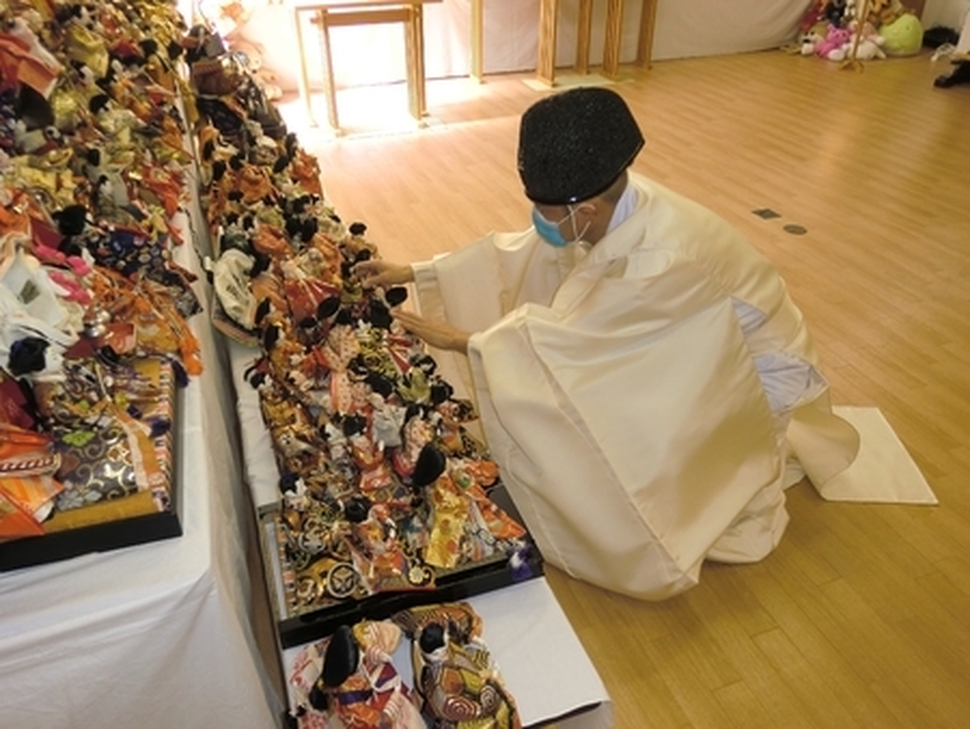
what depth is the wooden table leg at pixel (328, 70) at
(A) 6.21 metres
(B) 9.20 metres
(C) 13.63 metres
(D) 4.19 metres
D
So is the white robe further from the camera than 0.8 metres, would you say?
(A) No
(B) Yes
B
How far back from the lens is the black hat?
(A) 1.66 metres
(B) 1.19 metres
A
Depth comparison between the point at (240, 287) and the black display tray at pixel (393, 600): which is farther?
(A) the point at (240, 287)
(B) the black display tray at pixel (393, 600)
A
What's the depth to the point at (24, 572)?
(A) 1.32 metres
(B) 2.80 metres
A
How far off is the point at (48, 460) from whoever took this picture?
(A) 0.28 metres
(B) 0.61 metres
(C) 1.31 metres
C
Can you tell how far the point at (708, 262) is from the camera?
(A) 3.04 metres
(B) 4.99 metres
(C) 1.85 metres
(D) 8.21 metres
C
